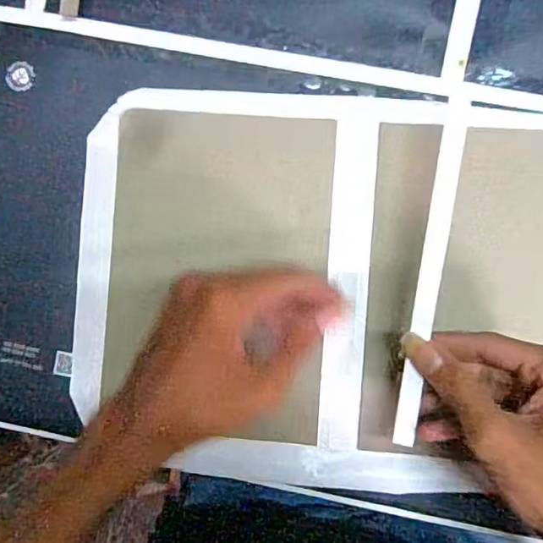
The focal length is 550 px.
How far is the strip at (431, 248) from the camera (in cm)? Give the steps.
Endpoints: (459, 95), (400, 445)
Actual span ≈ 20.8 cm
Span in the image = √((459 − 400)² + (445 − 95)²) = 355 px
Depth = focal length × actual span ÷ span in the image = 550 × 20.8 ÷ 355 = 32.2 cm
